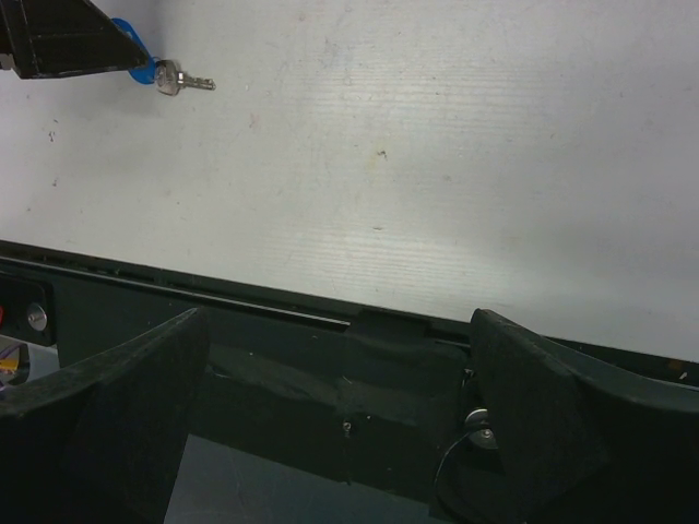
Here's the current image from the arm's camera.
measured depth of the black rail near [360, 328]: 31.8 cm.
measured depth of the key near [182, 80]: 32.2 cm.
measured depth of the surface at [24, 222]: 42.8 cm.
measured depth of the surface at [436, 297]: 29.1 cm.
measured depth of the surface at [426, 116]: 26.7 cm.
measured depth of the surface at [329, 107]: 28.8 cm.
